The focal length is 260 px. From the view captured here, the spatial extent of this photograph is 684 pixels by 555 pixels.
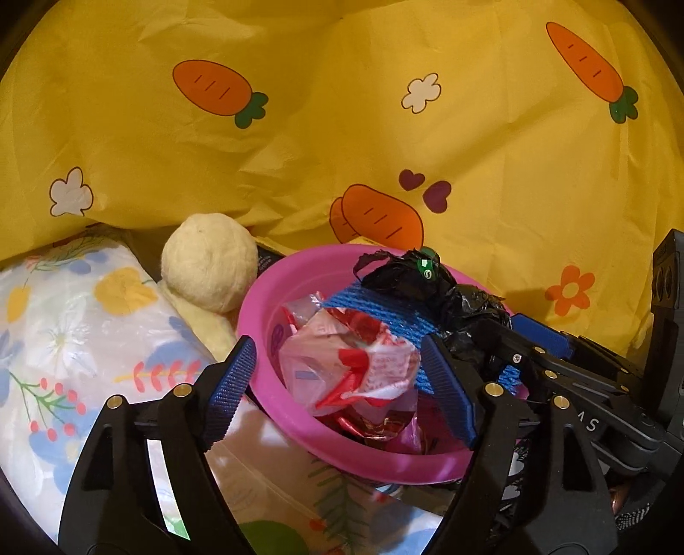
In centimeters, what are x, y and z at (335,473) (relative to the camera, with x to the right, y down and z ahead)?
(-0.2, 13.7, 13.9)

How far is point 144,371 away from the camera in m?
0.16

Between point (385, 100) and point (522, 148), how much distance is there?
0.673 feet

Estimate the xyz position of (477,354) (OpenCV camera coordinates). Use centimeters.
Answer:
(8.3, 4.9, 13.4)

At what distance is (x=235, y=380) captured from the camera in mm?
91

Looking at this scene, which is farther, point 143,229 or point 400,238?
point 400,238

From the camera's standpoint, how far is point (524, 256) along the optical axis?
0.988 feet

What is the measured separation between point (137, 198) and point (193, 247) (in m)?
0.11

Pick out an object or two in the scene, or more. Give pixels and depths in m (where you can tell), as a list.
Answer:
- pink basin (299,431): 0.101 m
- floral packet (81,324)
- cream ball (209,260): 0.285 m
- crumpled red-and-white wrapper (359,367): 0.140 m

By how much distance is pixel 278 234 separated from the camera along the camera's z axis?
1.640 feet

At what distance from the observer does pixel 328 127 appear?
1.256 ft

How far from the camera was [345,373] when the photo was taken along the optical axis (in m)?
0.14

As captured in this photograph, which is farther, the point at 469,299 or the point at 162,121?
the point at 162,121

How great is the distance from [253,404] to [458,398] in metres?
0.16

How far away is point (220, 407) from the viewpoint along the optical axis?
74 millimetres

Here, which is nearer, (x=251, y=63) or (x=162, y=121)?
(x=162, y=121)

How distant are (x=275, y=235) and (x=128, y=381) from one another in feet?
1.29

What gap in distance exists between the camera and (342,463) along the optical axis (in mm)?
90
